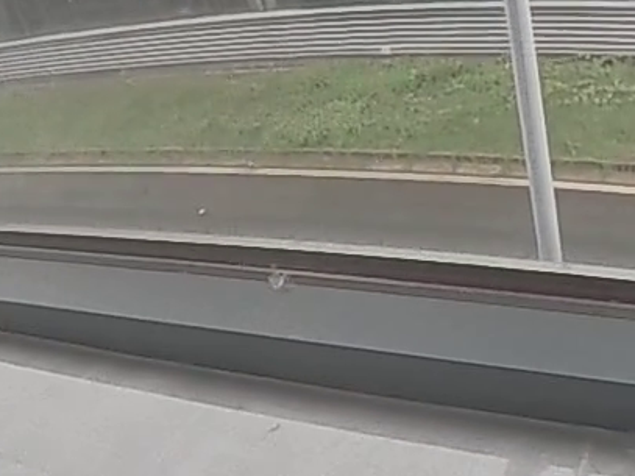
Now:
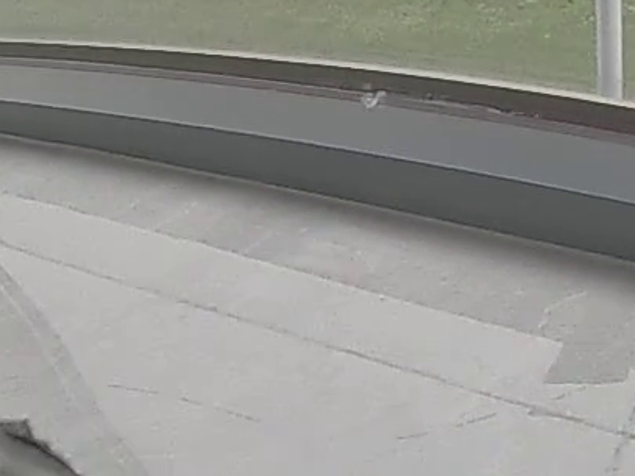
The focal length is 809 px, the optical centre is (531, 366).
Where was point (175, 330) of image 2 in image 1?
out of view
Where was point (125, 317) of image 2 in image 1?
out of view
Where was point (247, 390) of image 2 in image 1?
out of view
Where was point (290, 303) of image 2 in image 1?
out of view
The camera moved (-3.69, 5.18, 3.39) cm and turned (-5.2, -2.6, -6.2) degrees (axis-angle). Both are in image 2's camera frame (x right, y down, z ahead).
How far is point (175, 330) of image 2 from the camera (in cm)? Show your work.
Same point in image 1: out of view, so can't triangulate
Depth by eye ≈ 49.5 cm
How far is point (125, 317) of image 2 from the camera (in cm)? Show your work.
Same point in image 1: out of view, so can't triangulate
Depth by eye ≈ 50.8 cm
